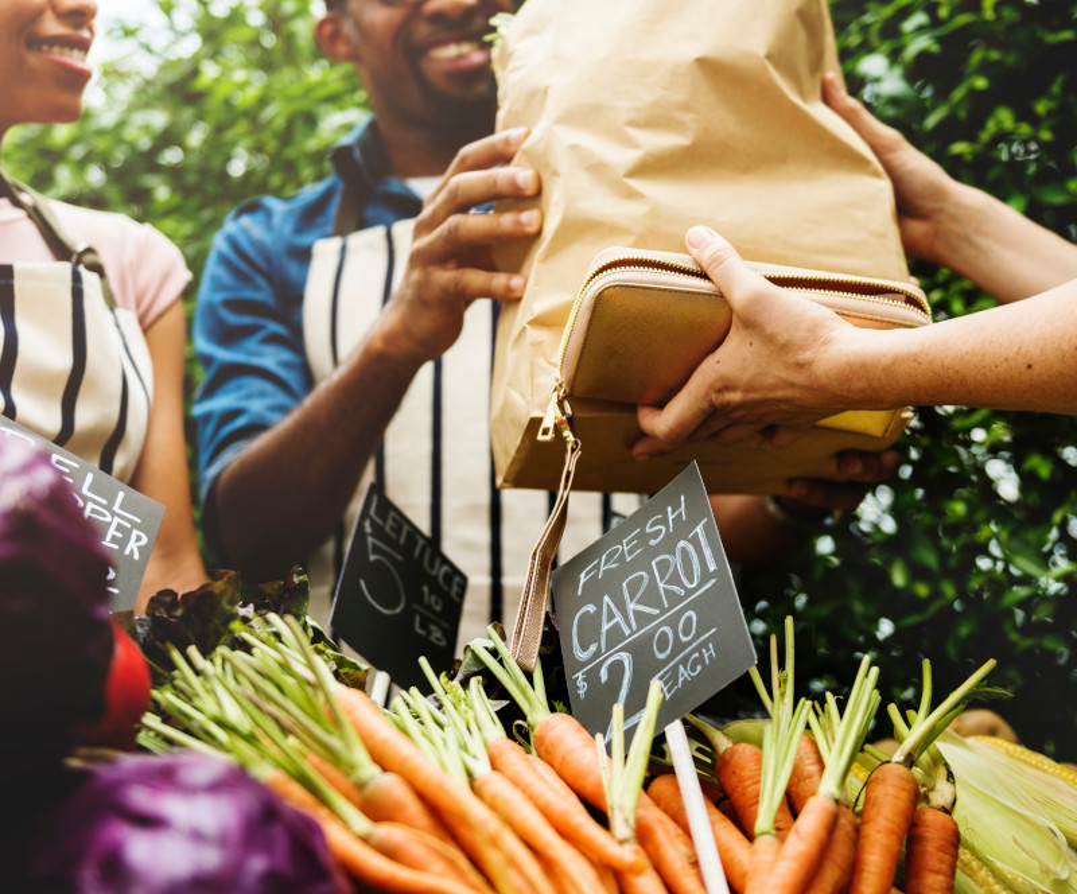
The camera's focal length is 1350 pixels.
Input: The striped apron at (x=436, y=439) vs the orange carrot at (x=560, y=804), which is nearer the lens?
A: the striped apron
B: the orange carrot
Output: B
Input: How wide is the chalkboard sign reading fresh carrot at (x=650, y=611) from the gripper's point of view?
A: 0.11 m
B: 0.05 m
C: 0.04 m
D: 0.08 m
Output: A
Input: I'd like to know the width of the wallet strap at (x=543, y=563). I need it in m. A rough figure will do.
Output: 0.01 m
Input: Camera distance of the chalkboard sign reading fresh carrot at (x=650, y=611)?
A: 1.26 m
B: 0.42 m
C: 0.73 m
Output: C
